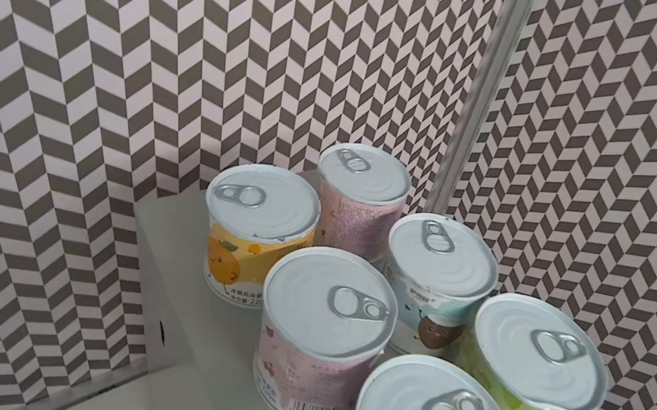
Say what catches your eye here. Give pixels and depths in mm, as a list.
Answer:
- green can [536, 361]: 240 mm

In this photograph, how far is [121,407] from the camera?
1.872ft

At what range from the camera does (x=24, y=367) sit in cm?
53.4

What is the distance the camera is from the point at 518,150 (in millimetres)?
737

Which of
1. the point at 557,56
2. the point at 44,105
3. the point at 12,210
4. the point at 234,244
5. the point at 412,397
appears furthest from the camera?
the point at 557,56

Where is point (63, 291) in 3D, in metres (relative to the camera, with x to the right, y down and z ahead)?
(-0.305, 0.096, 0.506)

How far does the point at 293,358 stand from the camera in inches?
8.65

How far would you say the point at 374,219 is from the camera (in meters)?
0.324

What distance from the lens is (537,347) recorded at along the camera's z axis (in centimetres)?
24.7

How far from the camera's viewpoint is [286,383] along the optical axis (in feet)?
0.762

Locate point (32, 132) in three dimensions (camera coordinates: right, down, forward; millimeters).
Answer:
(-264, -60, 394)

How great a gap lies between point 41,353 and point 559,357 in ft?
1.868

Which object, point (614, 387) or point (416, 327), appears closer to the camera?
point (416, 327)

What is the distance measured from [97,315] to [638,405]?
0.813 meters

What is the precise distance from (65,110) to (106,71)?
5.0 centimetres

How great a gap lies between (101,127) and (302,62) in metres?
0.230

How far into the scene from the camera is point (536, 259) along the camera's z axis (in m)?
0.761

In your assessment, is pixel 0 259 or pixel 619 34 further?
pixel 619 34
